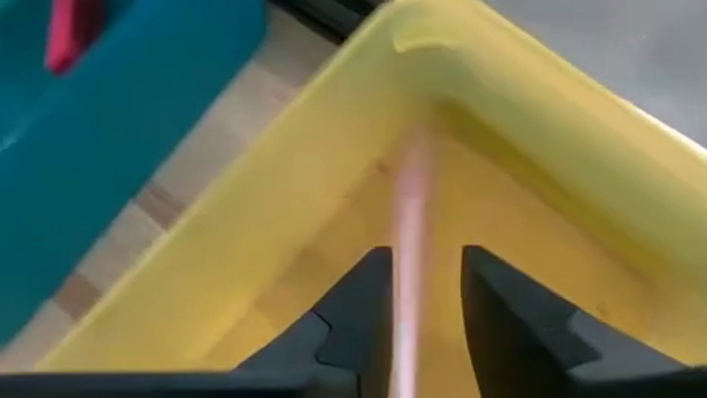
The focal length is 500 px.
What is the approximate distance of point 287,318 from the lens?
0.177 metres

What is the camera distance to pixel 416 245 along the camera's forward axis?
0.178m

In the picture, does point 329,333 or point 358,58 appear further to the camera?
point 358,58

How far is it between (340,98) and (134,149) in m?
0.081

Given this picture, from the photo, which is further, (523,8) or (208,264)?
(523,8)

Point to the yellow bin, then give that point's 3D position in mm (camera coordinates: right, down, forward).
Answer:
[608,166], at (71, -9, 135)

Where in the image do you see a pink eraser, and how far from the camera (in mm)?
(75,8), 196 mm

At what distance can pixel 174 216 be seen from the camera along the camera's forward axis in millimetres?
193

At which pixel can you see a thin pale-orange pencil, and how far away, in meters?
(411,257), 0.177 meters

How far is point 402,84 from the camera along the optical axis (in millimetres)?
161

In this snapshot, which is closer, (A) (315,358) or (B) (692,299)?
(A) (315,358)

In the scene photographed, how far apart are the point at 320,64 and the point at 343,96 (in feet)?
0.225

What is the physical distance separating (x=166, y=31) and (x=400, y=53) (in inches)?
2.75

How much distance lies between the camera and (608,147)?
128mm

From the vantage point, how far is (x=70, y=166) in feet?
0.501

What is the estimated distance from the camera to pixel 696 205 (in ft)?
0.401

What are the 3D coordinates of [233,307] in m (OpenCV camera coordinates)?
(-0.040, 0.037, 0.174)

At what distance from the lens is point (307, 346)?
2.53 inches

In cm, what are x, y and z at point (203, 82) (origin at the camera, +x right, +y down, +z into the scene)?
(-5.5, -4.3, 18.6)

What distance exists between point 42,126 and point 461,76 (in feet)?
0.383
